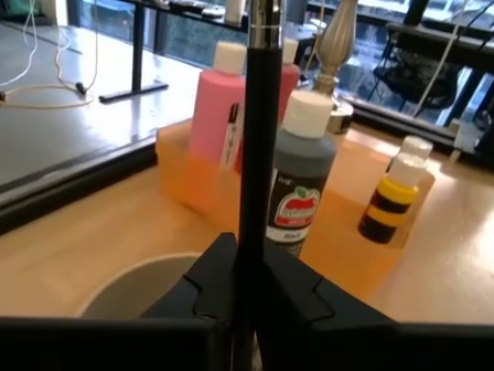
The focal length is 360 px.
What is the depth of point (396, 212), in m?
0.334
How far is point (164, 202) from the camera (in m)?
0.382
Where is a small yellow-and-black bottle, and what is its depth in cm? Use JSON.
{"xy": [395, 194], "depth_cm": 32.8}
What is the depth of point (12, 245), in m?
0.298
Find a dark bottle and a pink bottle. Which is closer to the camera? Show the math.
Dark bottle: at (304, 150), depth ≈ 22.0 cm
Pink bottle: at (221, 81), depth ≈ 30.9 cm
Comparison: 22.0 < 30.9
Answer: dark bottle
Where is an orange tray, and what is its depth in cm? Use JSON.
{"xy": [355, 261], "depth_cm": 29.3}
